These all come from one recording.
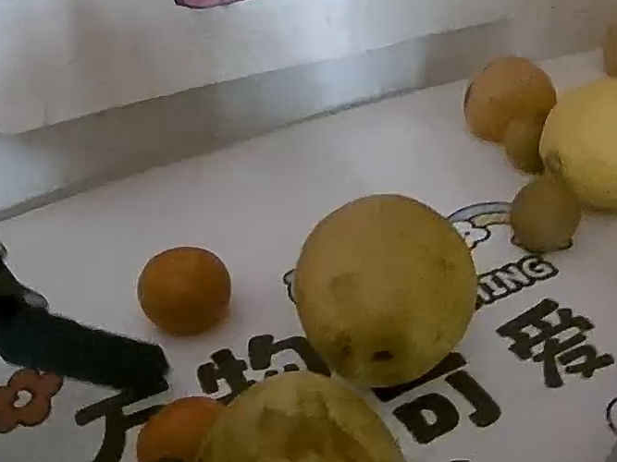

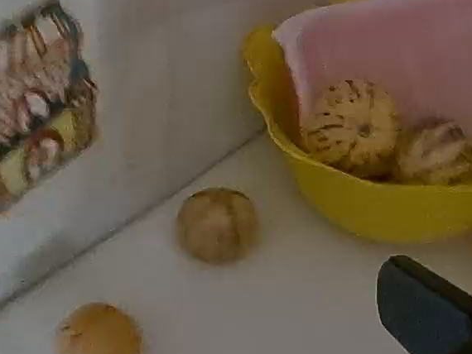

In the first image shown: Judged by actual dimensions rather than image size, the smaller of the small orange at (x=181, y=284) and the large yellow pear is the small orange.
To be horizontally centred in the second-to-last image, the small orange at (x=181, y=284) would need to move right.
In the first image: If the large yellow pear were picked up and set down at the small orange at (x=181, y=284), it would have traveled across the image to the left.
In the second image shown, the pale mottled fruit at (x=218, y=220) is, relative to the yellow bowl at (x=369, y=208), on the left.
